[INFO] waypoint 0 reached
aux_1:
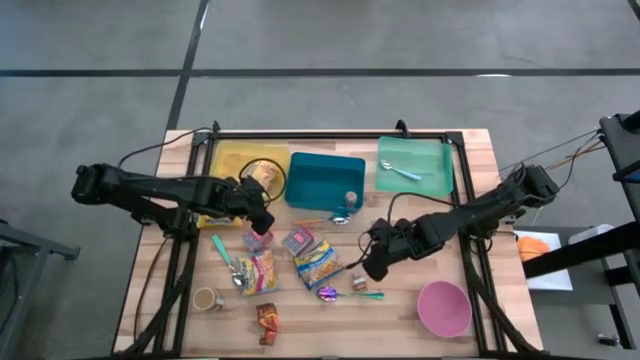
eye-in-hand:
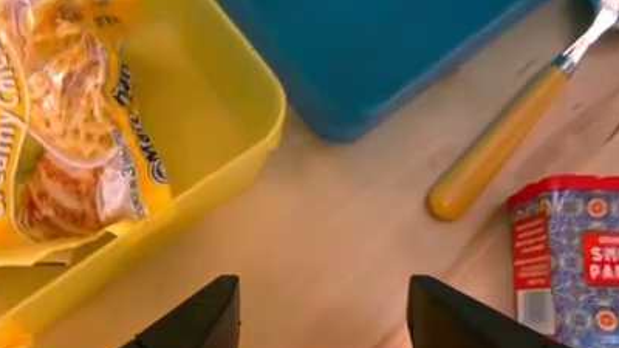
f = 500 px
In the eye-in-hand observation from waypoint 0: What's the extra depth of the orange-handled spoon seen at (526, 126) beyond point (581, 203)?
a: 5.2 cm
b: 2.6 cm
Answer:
a
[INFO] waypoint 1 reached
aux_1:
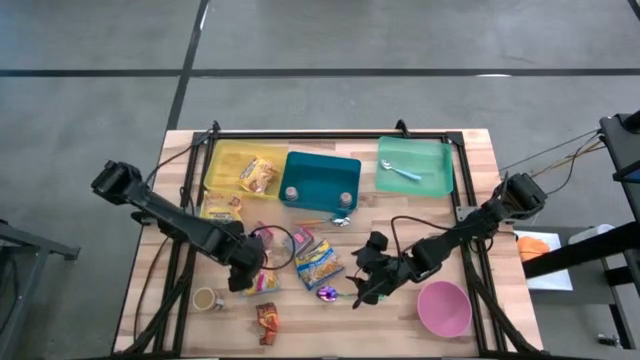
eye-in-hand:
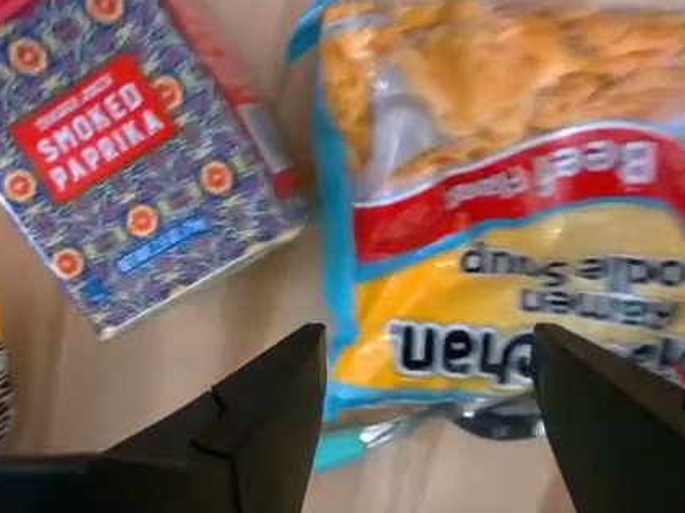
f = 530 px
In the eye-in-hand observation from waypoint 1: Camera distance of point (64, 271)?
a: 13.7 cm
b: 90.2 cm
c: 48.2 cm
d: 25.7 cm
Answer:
a
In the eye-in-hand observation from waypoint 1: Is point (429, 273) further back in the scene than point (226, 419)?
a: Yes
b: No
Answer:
a
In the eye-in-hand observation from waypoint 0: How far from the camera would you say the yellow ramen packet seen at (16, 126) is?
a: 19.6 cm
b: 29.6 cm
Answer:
a
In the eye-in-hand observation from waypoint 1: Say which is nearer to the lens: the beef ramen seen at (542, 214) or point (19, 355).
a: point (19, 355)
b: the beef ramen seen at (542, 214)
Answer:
b
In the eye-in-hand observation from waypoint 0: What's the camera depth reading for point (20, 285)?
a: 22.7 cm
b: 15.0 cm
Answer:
a
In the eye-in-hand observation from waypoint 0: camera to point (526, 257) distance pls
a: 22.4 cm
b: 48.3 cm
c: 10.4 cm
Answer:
a
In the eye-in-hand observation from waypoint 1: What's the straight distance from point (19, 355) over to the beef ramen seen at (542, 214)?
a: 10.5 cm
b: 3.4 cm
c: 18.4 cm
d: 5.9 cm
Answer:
c
